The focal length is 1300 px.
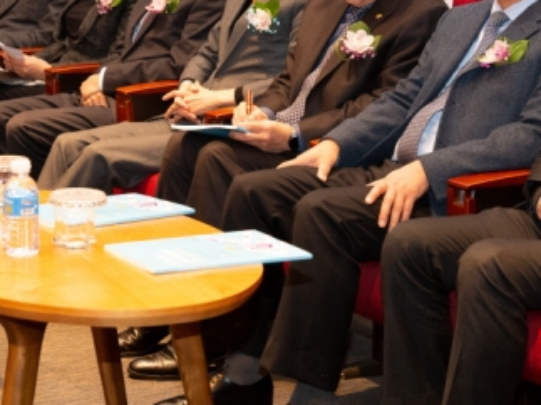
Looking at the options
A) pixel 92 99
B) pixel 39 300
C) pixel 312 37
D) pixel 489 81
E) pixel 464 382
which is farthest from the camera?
pixel 92 99

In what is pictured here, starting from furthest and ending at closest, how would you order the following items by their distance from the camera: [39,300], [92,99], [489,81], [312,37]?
[92,99] > [312,37] > [489,81] > [39,300]

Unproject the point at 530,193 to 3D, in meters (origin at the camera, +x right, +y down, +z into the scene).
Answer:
(0.53, -0.02, 2.66)

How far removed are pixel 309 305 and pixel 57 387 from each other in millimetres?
785

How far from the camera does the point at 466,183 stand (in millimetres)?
2687

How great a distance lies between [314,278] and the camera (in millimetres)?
2694

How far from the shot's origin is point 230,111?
3558 millimetres

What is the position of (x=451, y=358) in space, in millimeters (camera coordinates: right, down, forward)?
(330, 285, 2368)

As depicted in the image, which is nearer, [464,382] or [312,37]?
[464,382]

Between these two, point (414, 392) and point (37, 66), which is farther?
point (37, 66)

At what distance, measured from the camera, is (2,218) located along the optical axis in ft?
7.66

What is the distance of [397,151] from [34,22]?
243 cm

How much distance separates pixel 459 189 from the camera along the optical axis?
2.69 meters

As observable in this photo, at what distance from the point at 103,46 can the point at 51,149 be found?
79cm

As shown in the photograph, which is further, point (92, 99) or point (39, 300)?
point (92, 99)

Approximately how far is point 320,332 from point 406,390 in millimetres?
246

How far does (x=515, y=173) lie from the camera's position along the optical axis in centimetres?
277

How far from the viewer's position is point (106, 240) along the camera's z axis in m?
2.31

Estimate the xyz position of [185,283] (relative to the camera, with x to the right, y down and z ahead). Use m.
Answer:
(-0.13, 0.13, 2.01)

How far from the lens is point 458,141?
294 centimetres

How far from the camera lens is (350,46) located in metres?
3.26

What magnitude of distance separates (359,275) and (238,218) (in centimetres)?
36

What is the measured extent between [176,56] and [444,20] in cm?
126
